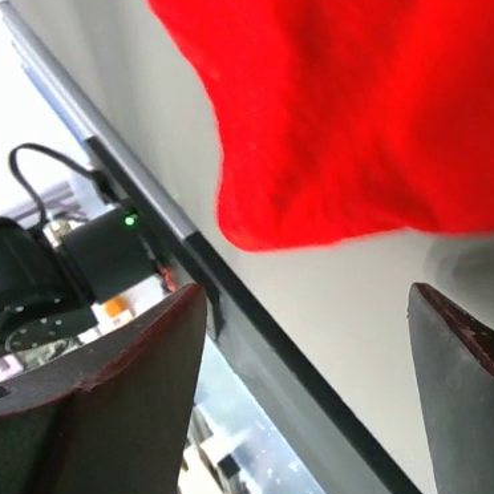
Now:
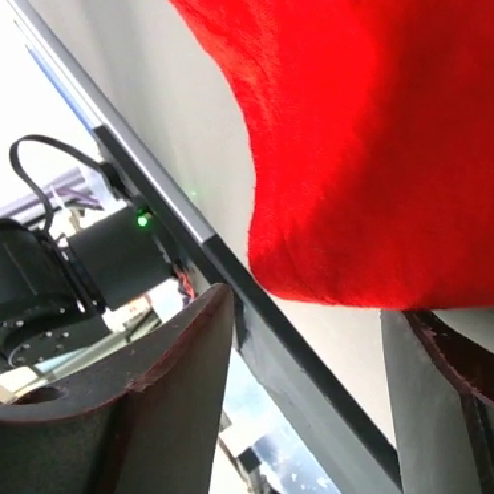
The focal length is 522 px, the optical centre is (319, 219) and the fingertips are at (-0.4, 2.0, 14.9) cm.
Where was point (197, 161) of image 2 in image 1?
[181, 167]
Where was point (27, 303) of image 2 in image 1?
[26, 291]
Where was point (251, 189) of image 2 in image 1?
[219, 164]
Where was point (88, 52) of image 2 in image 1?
[84, 70]
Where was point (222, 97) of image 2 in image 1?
[200, 103]
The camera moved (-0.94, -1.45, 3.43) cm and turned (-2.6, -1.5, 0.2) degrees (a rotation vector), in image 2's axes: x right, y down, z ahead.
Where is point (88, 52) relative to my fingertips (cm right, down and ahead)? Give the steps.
Match in image 1: (84, 70)
Lens distortion: small
Corrected for the turn = (84, 70) rotated by (2.6, 1.5, -0.2) degrees = (97, 47)
Disparity in x = 97 − 88 = 9 px, too small to triangulate
Depth ≈ 32.7 cm
Right of the camera ≈ -14.7 cm
Down from the camera ≈ -10.6 cm
Offset = (right, down, depth) − fingertips = (-14.7, -10.6, 32.7) − (-0.4, 2.0, 14.9) = (-14.3, -12.6, 17.8) cm
Between the fingers? no
